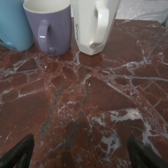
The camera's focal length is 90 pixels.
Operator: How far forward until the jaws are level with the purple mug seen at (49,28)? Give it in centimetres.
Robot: Roughly 13.0 centimeters.
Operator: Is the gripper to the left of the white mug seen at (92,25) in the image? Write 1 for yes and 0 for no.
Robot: 1
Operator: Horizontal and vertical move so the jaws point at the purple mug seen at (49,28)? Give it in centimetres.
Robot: 4.9 centimeters left, 9.5 centimeters up.
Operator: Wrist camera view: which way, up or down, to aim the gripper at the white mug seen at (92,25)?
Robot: Up.
